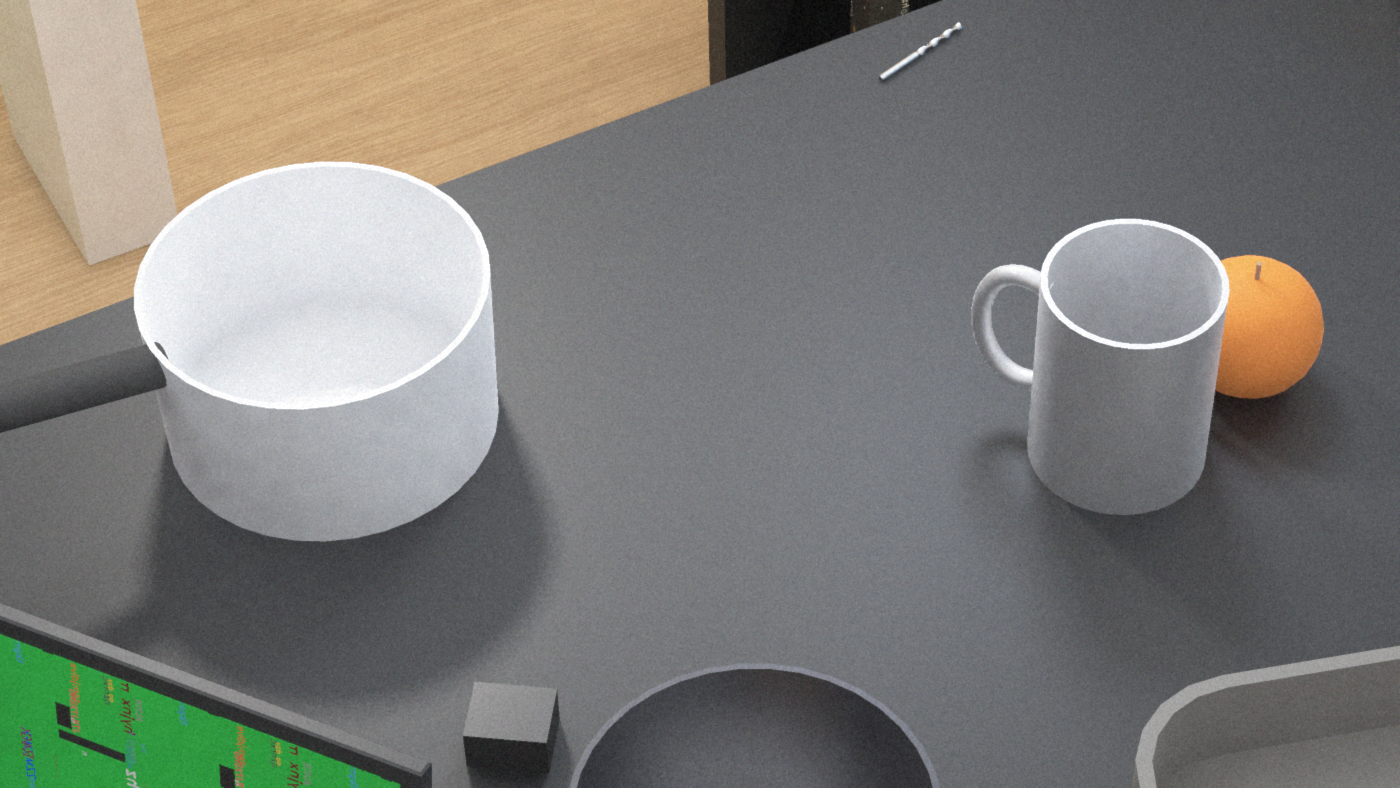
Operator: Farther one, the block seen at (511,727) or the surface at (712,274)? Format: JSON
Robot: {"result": "surface at (712,274)"}
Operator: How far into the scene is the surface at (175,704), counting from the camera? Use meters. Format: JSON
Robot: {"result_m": 1.18}
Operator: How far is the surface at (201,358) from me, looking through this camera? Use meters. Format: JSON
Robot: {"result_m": 1.56}
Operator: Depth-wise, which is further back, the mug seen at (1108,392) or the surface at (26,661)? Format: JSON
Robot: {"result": "mug seen at (1108,392)"}
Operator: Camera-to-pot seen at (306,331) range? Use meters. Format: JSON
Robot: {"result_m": 1.57}
